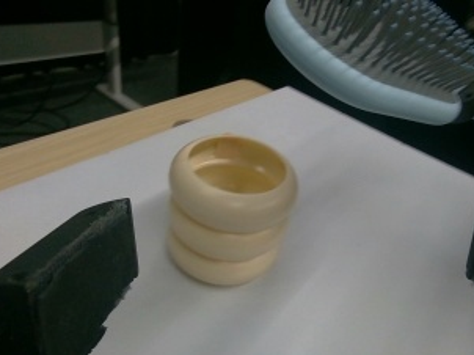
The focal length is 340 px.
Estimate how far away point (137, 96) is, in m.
1.852
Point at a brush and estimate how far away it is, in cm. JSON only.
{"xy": [383, 51], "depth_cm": 13.5}
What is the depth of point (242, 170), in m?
0.306
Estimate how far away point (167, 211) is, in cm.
34.8
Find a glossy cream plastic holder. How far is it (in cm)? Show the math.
Position in the image: (233, 178)
Edge pixels: (231, 283), (234, 135)
Span in pixels = √((234 − 231)² + (283 − 135)²) = 148 px
Actual span ≈ 12.6 cm
Distance from the camera = focal length × actual span ÷ span in pixels = 340 × 12.6 ÷ 148 = 28.9 cm
